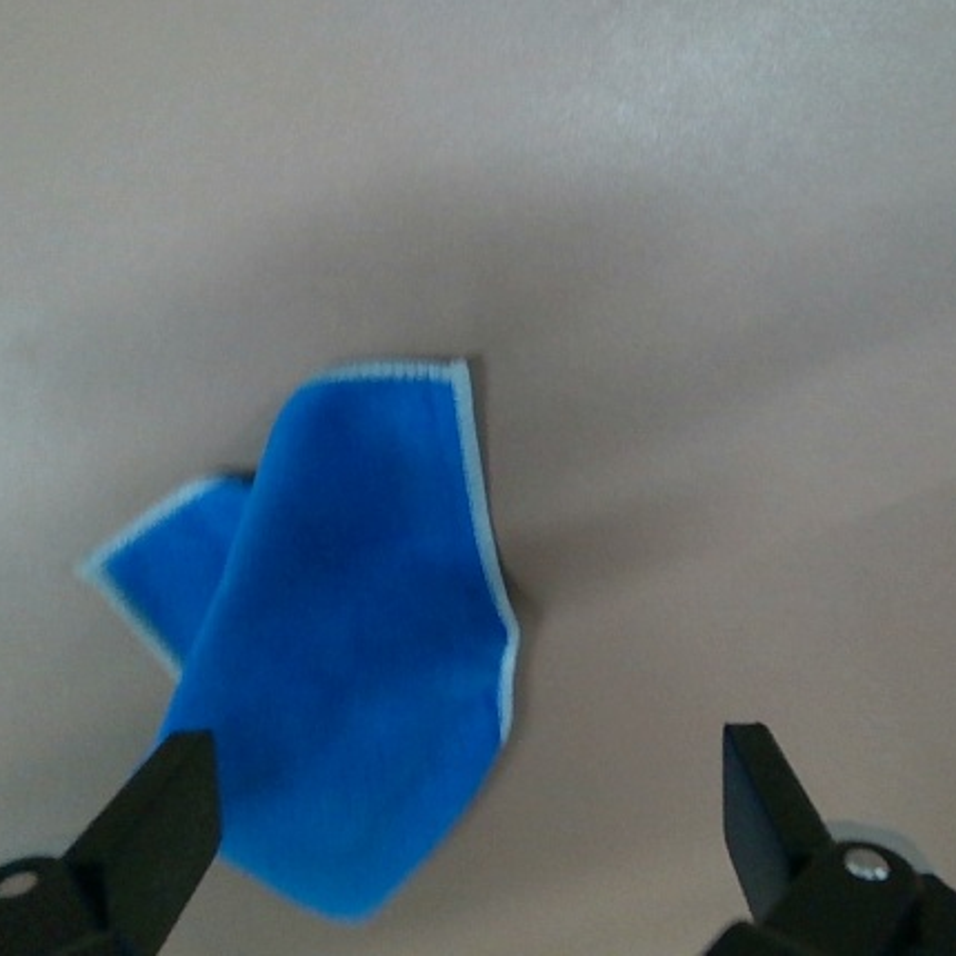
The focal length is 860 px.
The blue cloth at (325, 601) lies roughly 15 cm from the fingertips.
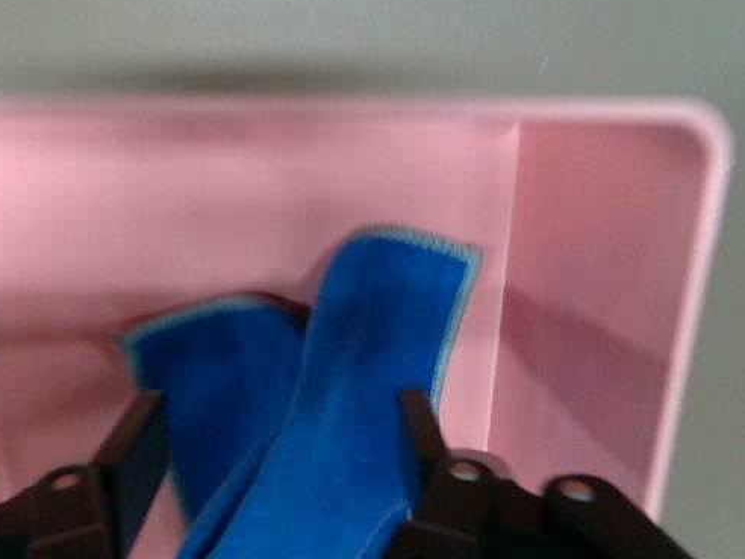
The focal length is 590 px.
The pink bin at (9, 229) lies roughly 14 cm from the fingertips.
